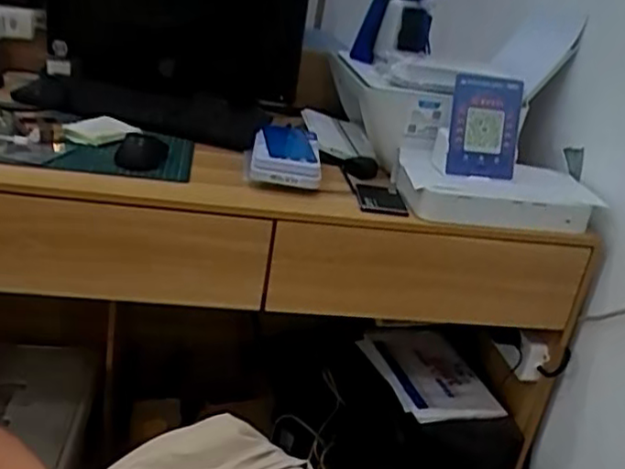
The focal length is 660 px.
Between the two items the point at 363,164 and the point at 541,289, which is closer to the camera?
the point at 541,289

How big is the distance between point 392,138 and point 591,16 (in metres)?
0.369

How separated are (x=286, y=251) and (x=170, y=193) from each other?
17.2 cm

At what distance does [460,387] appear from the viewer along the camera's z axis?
1201mm

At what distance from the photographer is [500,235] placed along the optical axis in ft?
3.030

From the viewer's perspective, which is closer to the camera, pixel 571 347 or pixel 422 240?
pixel 422 240

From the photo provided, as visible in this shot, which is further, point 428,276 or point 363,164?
point 363,164

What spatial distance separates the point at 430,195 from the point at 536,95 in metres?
0.327

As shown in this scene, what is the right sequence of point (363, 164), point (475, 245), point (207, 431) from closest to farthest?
1. point (207, 431)
2. point (475, 245)
3. point (363, 164)

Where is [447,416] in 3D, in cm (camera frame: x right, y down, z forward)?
(22.7, 30.5, 110.4)

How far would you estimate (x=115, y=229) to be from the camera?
2.802 ft

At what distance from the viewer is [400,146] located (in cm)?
96.8

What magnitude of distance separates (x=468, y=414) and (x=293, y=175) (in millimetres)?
517

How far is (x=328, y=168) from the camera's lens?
3.378ft

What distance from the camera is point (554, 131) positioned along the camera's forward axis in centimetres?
114.1

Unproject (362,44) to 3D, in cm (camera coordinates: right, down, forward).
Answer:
(7.8, -29.9, 103.3)

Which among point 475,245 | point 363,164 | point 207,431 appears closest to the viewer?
point 207,431

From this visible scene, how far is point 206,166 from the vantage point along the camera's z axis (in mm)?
982

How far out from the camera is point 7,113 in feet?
3.448

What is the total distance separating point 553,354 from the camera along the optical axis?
102.7 centimetres

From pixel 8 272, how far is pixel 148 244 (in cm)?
18.9

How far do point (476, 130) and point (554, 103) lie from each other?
25.5 cm

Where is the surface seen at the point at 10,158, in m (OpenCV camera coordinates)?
(-0.416, -0.104, 0.906)
